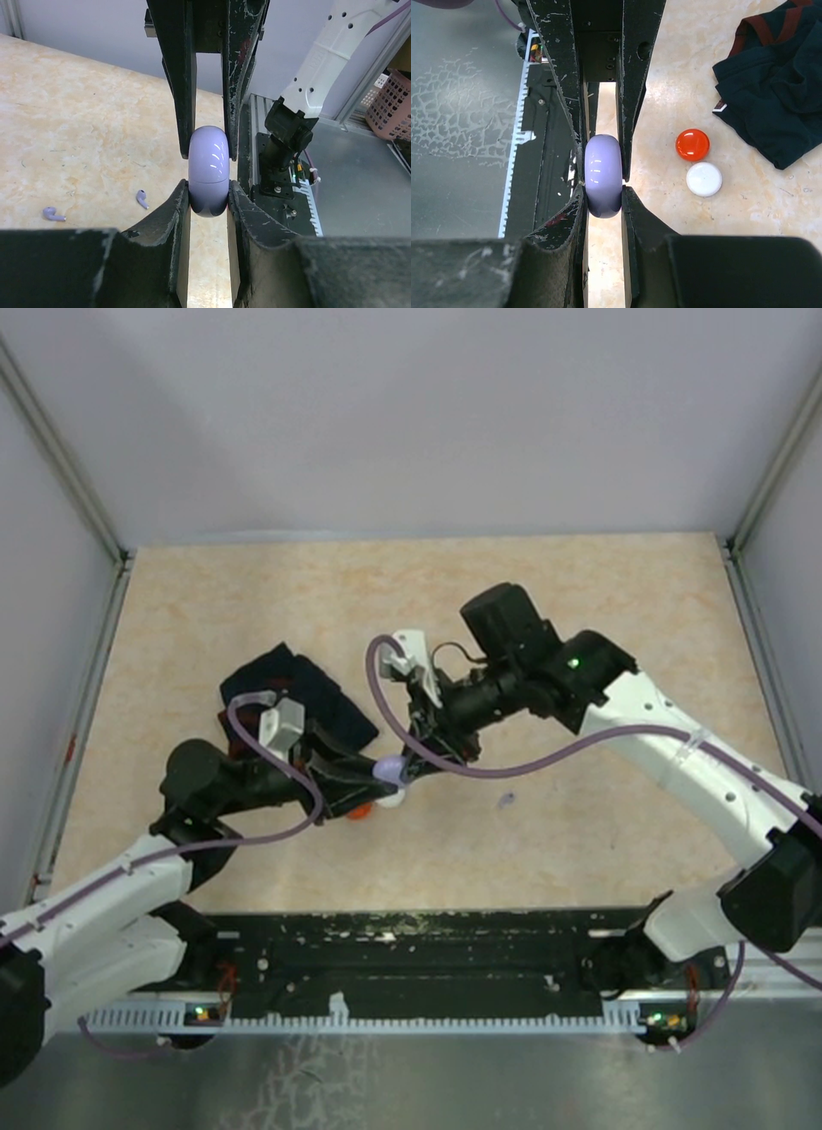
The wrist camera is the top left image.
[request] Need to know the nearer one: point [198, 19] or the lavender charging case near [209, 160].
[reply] The lavender charging case near [209, 160].
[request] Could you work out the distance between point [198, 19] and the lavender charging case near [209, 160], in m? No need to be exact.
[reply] Roughly 0.09 m.
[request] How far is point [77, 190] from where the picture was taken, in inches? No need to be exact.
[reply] Roughly 15 in.
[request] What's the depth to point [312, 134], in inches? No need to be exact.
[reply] Roughly 17 in.
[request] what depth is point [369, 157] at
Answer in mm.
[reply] Roughly 680 mm.
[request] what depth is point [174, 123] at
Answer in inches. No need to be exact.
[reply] Roughly 23 in.
